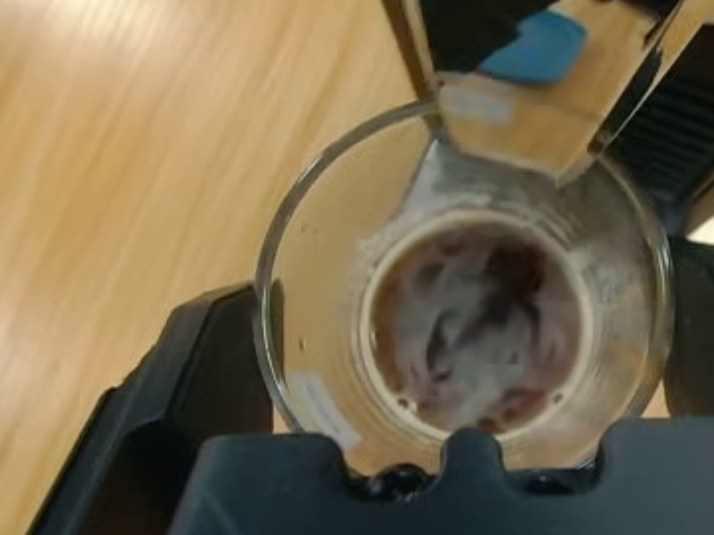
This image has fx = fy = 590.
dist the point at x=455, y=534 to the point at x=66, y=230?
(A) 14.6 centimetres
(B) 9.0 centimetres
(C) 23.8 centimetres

C

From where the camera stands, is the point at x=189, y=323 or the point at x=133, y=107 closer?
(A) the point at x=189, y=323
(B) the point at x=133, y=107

A

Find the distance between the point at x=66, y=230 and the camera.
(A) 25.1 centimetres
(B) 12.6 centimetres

A

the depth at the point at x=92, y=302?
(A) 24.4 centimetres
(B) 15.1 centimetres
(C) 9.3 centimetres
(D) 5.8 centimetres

A

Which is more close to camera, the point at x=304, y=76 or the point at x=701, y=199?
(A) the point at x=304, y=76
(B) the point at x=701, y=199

B

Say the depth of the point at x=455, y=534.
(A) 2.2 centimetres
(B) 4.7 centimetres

B

